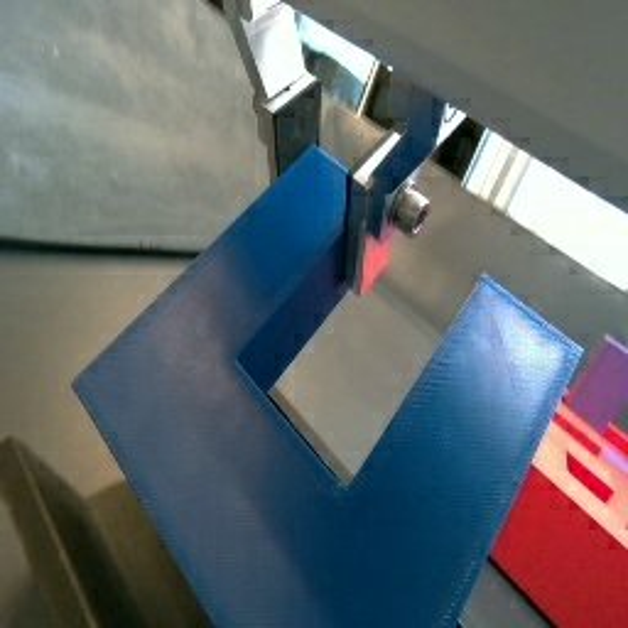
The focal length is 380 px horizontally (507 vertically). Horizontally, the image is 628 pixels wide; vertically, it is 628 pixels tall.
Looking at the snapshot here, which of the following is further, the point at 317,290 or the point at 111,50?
the point at 111,50

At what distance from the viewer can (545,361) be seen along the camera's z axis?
15.0 centimetres

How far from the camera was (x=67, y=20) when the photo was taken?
0.269m

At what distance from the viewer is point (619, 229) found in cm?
55.7

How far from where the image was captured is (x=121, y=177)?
0.281 metres

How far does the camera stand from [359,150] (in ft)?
1.908

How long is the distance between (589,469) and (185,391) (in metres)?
0.259

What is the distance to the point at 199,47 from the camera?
379 mm

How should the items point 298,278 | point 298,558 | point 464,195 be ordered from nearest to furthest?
point 298,558, point 298,278, point 464,195

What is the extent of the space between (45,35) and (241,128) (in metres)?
0.188

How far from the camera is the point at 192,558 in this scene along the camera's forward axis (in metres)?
0.126

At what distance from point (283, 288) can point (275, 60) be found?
8.7 centimetres

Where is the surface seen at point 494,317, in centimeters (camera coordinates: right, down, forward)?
(7.8, 0.1, 15.8)

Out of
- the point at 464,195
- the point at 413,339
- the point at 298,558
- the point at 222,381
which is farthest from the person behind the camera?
the point at 464,195

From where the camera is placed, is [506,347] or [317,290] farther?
[317,290]

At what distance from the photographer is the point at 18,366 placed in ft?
0.549

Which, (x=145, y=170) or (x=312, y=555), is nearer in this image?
(x=312, y=555)

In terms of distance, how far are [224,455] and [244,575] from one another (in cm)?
3.1

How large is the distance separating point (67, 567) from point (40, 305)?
153mm

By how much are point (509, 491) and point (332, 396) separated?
15.7 centimetres

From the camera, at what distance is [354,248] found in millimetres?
184

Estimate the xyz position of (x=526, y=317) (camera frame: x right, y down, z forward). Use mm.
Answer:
(91, 1, 159)

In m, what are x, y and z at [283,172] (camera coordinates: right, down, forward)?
(-0.013, -0.056, 0.202)
